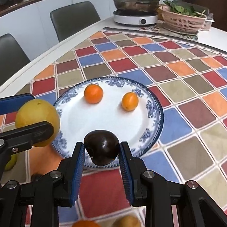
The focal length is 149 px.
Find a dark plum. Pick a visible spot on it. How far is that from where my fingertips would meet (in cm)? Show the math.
Where the fingertips would meet: pixel (102, 147), depth ~ 12.9 cm
Dark plum: pixel (102, 150), depth ~ 10.7 cm
Ahead = object depth - fingertip depth = 10.7 - 12.9 = -2.2 cm
Right of the fingertips ~ -0.1 cm
Down from the fingertips ~ -0.4 cm
Total distance = sqrt(ahead**2 + right**2 + down**2) = sqrt((-2.2)**2 + (-0.1)**2 + (-0.4)**2) = 2.2 cm
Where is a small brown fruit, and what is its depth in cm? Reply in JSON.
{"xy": [127, 225], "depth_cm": 13.2}
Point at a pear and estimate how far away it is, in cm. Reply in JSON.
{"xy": [36, 111], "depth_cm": 12.7}
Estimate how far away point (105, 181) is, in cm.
19.8
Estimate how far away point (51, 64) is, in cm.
47.1
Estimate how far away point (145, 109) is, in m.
0.276
